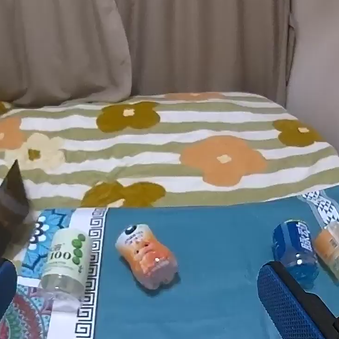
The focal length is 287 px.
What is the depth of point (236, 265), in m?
0.418
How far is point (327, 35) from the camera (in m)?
1.025
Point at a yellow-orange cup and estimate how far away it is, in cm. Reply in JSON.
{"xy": [338, 251], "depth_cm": 35.4}
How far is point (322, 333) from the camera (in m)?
0.064
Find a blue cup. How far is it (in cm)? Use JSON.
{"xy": [293, 248], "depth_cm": 36.2}
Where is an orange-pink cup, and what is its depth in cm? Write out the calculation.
Pixel: (147, 255)
Edge pixels: (122, 232), (170, 284)
Size in pixels = sqrt((170 - 122)**2 + (284 - 232)**2) = 71 px
Real size ~ 10.0 cm
Depth = focal length * real size / size in pixels = 287 * 10.0 / 71 = 40.4 cm
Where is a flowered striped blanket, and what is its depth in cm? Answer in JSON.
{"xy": [117, 146], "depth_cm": 106.3}
